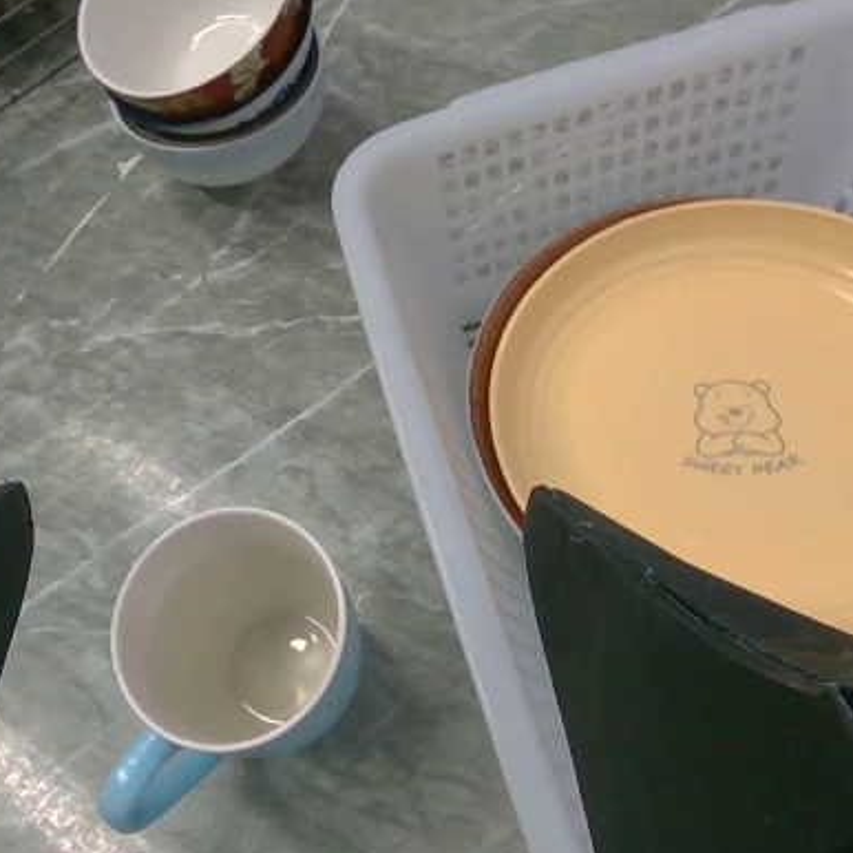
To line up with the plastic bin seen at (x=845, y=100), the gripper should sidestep right.
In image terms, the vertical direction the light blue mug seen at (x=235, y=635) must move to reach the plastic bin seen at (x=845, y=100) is up.
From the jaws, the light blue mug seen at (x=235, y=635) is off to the left as seen in the photo.
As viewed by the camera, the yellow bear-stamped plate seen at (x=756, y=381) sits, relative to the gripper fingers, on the right.
